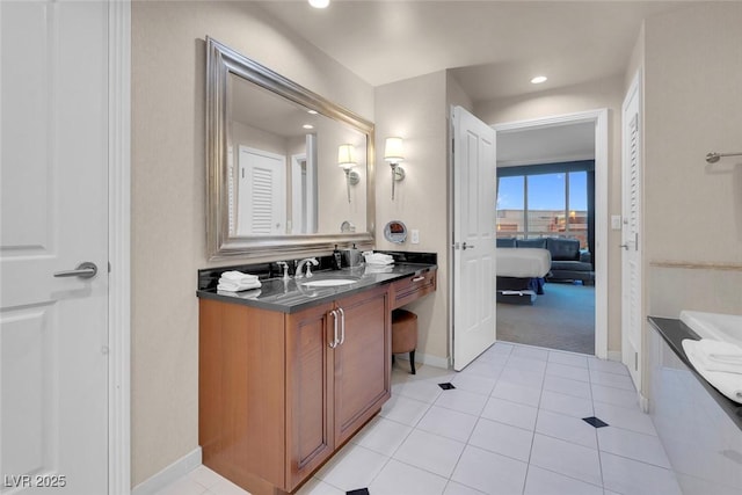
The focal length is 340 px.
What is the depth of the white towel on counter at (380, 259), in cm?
271.5
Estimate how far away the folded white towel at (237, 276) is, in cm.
168.8
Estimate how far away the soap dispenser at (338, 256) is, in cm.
263.5
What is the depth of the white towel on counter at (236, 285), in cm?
165.9
